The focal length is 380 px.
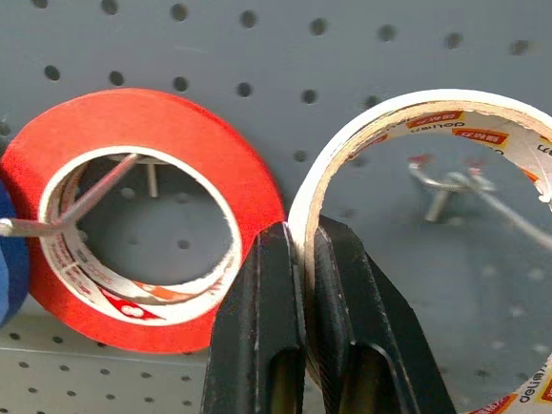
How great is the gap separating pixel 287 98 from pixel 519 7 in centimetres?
8.2

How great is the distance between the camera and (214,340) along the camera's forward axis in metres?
0.063

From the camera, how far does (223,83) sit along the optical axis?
0.135 metres

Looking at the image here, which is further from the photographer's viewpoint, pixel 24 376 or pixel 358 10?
pixel 24 376

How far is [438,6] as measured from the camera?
4.93 inches

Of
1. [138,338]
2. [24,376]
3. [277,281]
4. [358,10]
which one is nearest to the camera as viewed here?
[277,281]

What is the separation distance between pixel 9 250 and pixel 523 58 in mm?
193

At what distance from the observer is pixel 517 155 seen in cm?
10.8

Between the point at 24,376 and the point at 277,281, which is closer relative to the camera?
the point at 277,281

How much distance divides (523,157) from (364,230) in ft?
0.214

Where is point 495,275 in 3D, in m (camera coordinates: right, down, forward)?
(0.098, 0.030, 0.169)

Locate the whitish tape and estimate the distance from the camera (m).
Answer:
[421,108], 0.088 m

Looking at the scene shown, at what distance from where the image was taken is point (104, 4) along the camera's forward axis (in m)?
0.125

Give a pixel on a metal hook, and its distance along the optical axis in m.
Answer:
(449, 185), 0.148 m

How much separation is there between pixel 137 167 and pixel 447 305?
0.152 m

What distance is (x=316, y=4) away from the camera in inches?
4.94

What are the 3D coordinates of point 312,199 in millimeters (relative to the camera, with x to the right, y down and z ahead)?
(8, -2, 84)

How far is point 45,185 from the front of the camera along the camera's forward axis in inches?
5.12

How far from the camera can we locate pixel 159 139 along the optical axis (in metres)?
0.125
